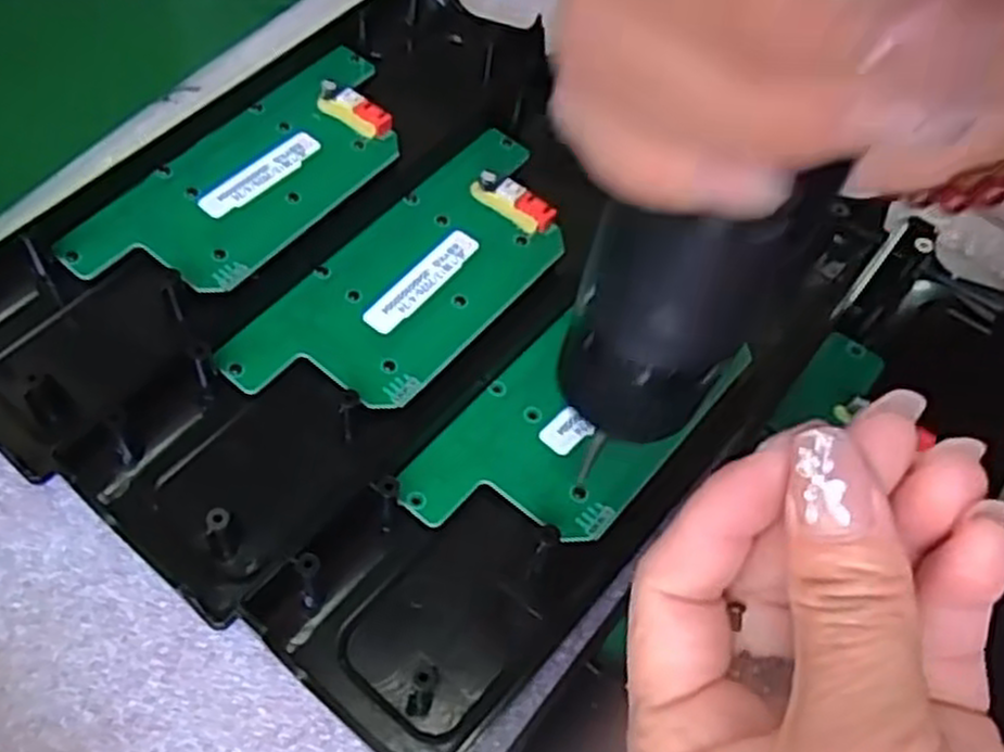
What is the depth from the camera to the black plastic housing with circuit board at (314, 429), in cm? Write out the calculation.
Edge pixels: (85, 501), (544, 43)
Actual span parallel to the image plane ~ 21.3 cm
Span in the image = sqrt((544 - 85)**2 + (501 - 43)**2) = 648 px
Focal length ~ 850 px
Depth = focal length * actual span / span in the image = 850 * 21.3 / 648 = 27.9 cm
